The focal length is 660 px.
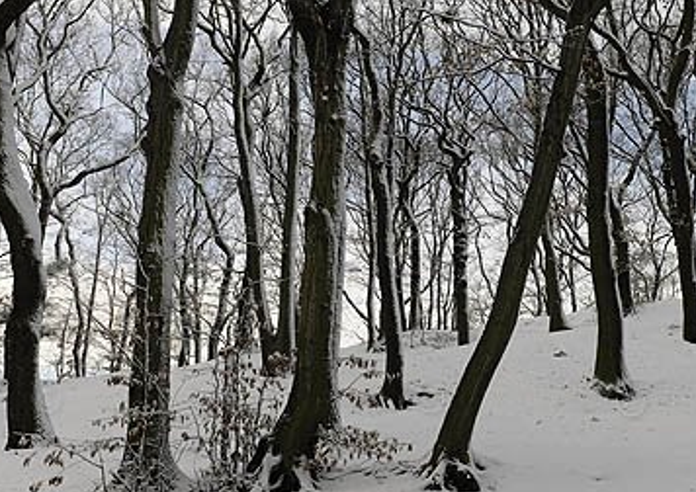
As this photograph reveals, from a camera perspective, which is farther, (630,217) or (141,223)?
(630,217)

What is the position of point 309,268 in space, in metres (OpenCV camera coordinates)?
(-0.32, 0.19, 5.88)

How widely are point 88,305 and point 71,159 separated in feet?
21.1

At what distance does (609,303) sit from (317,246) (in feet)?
18.5

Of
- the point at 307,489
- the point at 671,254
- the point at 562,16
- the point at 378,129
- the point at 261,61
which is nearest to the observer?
the point at 307,489

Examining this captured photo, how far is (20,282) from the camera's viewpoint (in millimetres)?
8779

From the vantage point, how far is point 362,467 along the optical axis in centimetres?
583

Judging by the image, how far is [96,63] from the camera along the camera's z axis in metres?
16.6

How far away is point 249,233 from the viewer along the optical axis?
14.2 meters

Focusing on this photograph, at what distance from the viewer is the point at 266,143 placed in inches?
830

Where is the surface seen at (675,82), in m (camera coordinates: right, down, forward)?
(6.43, -3.21, 12.20)

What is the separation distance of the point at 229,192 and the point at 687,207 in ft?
53.0

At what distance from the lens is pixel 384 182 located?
10129 mm

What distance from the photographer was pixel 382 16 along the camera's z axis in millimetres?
15208

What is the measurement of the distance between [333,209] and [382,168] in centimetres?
440

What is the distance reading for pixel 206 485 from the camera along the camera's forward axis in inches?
216

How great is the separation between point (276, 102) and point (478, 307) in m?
15.7

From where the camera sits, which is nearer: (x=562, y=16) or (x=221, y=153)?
(x=562, y=16)

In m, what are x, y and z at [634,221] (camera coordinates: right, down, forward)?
(10.51, -0.89, 23.16)

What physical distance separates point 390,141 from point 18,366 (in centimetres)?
673

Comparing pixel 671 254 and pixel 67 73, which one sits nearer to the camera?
pixel 67 73

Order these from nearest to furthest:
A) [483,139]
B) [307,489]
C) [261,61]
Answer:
[307,489] → [261,61] → [483,139]

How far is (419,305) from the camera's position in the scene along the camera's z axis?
862 inches
